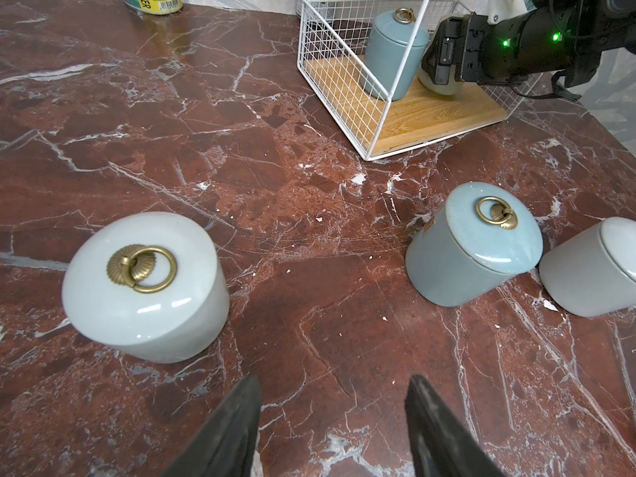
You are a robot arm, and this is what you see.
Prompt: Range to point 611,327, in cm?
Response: The camera is 27.7 cm from point 611,327.

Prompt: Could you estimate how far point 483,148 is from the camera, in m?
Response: The camera is 0.394 m from point 483,148.

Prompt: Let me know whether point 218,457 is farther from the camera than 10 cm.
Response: no

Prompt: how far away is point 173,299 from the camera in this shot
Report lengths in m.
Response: It's roughly 0.145 m from the lens.

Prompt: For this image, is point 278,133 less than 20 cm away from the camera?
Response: no

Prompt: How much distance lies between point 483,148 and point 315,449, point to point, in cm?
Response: Looks like 42.2 cm.

